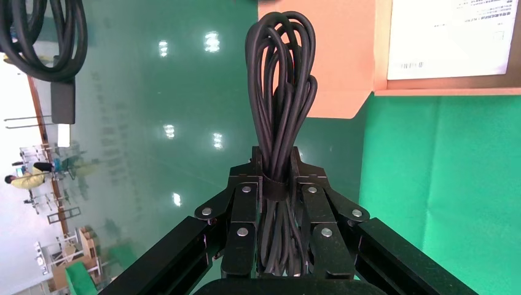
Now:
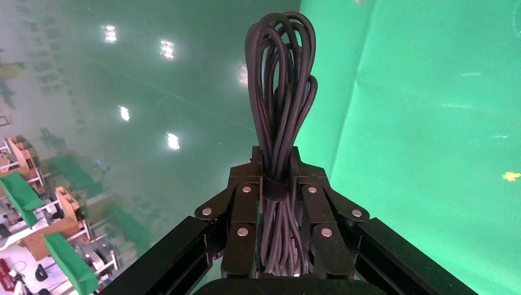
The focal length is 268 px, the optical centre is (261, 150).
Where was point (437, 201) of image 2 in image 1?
out of view
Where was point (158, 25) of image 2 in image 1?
[232, 153]
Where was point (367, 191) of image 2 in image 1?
out of view
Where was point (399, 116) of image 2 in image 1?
[478, 244]
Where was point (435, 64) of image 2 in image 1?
[506, 199]
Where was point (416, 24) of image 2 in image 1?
[476, 164]
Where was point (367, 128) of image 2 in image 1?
[444, 253]
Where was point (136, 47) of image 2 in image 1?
[211, 168]
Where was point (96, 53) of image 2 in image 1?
[175, 170]
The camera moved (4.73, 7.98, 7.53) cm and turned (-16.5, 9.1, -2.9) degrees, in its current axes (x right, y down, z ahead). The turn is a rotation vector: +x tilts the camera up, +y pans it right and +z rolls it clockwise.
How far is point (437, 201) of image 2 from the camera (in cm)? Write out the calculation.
In image 1: out of view, so can't triangulate
Depth ≈ 40.4 cm
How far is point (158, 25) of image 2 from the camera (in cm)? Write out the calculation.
In image 1: (232, 153)
Lens distortion: small
Corrected for the turn = (232, 153) rotated by (16.5, -9.1, 2.9) degrees = (187, 70)
Shift in y = 70 − 25 = 45 px
Pixels from centre = 70 − 150 = -80 px
Depth = (focal length × move down − pixels from centre × move ahead) ÷ shift = (268 × 7.98 − (-80) × 7.53) ÷ 45 = (2138.64 − (-602.4)) ÷ 45 = 2741.04 ÷ 45 = 60.9 cm
